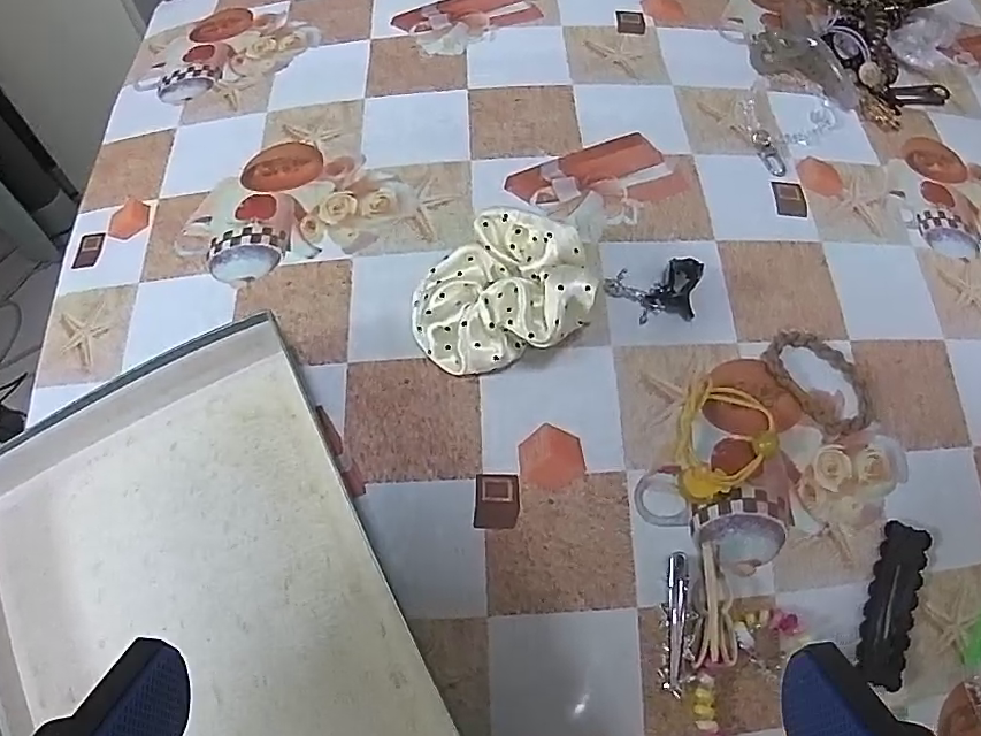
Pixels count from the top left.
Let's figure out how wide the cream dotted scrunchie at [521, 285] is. 92 mm.
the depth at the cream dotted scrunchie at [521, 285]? 336 mm.
